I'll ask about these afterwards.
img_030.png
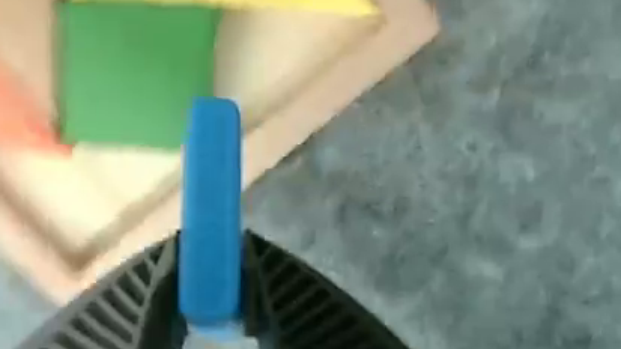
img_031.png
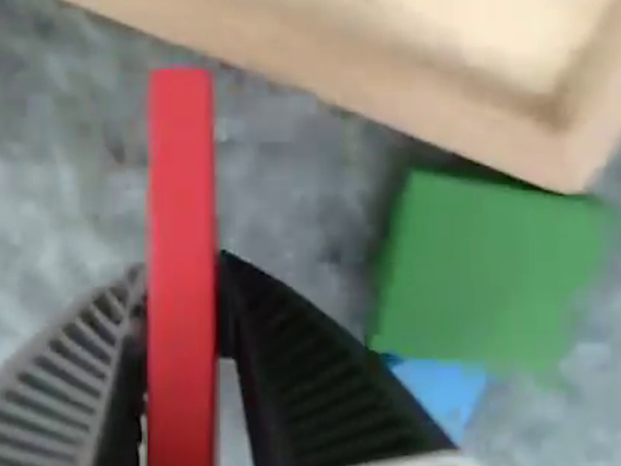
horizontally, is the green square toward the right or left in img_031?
right

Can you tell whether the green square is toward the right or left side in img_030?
left

